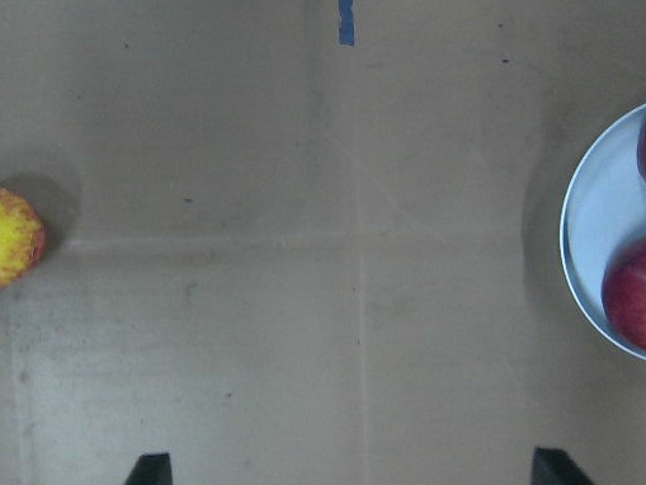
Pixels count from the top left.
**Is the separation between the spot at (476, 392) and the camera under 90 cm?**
yes

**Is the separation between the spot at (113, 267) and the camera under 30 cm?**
no

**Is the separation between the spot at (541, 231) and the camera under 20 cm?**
no

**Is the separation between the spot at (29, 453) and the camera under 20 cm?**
no

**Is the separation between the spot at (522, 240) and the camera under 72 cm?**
yes

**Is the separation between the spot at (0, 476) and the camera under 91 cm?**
yes

